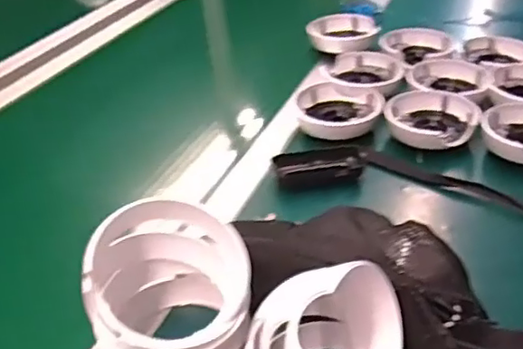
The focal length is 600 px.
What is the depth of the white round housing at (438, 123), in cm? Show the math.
Opposite edges: (384, 111), (479, 123)
Actual span ≈ 12.7 cm
Span in the image = √((479 - 384)² + (123 - 111)²) = 96 px
Depth = focal length · actual span / span in the image = 600 · 12.7 / 96 = 79.4 cm
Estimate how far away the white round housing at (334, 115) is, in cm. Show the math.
Opposite edges: (294, 100), (381, 114)
Actual span ≈ 12.1 cm
Span in the image = √((381 - 294)² + (114 - 100)²) = 88 px
Depth = focal length · actual span / span in the image = 600 · 12.1 / 88 = 82.5 cm
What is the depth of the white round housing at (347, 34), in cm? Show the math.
Opposite edges: (310, 42), (380, 27)
Actual span ≈ 12.3 cm
Span in the image = √((380 - 310)² + (42 - 27)²) = 72 px
Depth = focal length · actual span / span in the image = 600 · 12.3 / 72 = 102.5 cm
